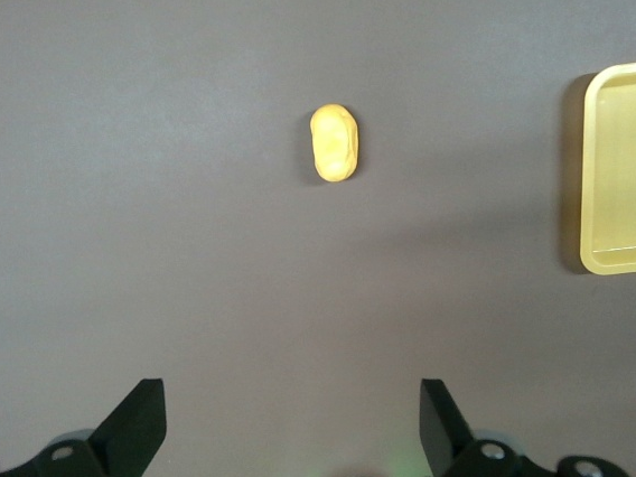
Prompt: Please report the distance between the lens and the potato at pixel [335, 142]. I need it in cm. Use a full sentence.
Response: The distance from the camera to the potato at pixel [335, 142] is 52.6cm.

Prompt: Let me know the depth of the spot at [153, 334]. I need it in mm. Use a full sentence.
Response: From where the picture was taken, the spot at [153, 334] is about 640mm away.

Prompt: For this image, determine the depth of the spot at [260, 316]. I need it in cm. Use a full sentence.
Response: From where the picture was taken, the spot at [260, 316] is about 62.5cm away.

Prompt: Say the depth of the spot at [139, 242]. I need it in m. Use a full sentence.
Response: The distance from the camera to the spot at [139, 242] is 0.608m.

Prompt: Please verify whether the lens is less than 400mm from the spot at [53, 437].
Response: no

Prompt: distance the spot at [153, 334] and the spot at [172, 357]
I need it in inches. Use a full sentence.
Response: Taking depth into account, the spot at [153, 334] and the spot at [172, 357] are 1.8in apart.

